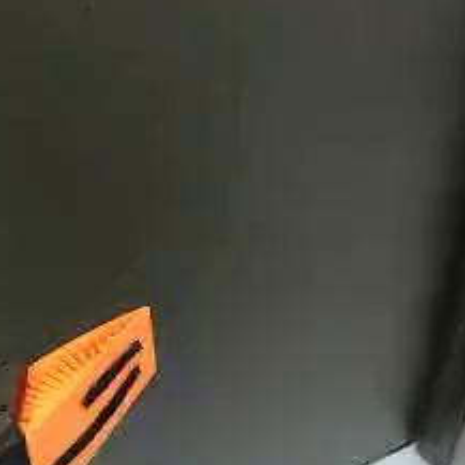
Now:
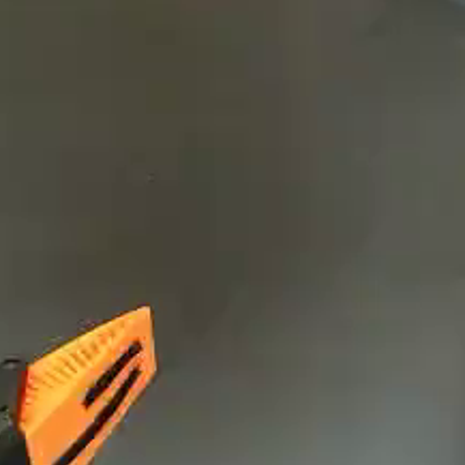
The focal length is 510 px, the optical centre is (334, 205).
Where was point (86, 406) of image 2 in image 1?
on the gripper
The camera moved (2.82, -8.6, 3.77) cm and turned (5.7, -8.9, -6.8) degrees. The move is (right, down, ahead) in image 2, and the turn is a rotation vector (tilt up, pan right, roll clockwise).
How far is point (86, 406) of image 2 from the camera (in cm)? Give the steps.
In image 1: it moves with the camera, so can't triangulate
Estimated depth ~ 14.4 cm
